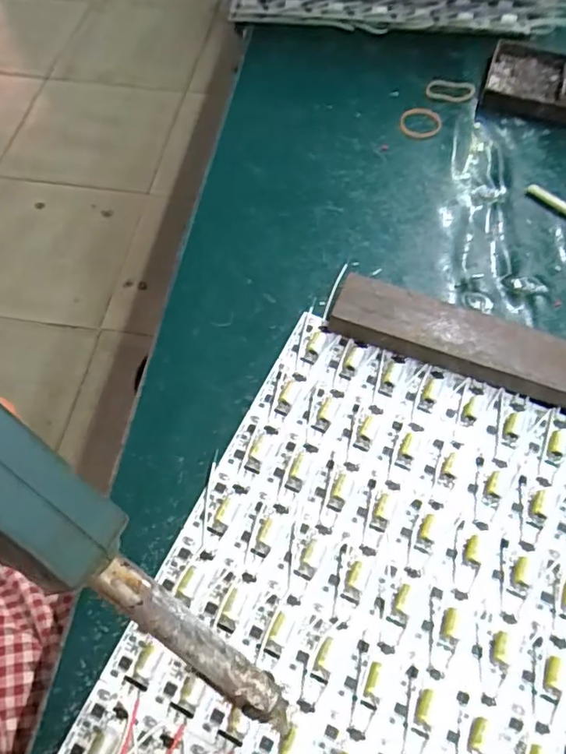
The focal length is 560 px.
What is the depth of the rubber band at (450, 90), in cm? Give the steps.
Opposite edges: (425, 88), (474, 94)
Real size ≈ 3.7 cm
Size in pixels = √((474 - 425)² + (94 - 88)²) = 49 px
Distance = focal length × real size / size in pixels = 560 × 3.7 / 49 = 42.3 cm
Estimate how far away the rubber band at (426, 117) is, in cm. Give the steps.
Opposite edges: (398, 124), (442, 124)
Real size ≈ 3.2 cm
Size in pixels = 442 - 398 = 44 px
Distance = focal length × real size / size in pixels = 560 × 3.2 / 44 = 40.7 cm
